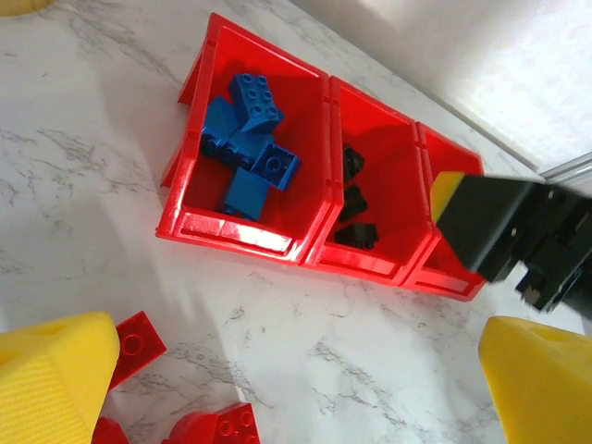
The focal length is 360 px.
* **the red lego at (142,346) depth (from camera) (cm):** 23
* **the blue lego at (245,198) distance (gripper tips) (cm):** 22
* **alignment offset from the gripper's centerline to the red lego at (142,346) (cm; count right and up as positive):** [-10, -11]
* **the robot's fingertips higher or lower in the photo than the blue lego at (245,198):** lower
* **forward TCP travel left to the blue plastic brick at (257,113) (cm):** 25
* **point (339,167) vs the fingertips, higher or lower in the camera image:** higher
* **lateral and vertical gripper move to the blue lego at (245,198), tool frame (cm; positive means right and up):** [-5, -6]
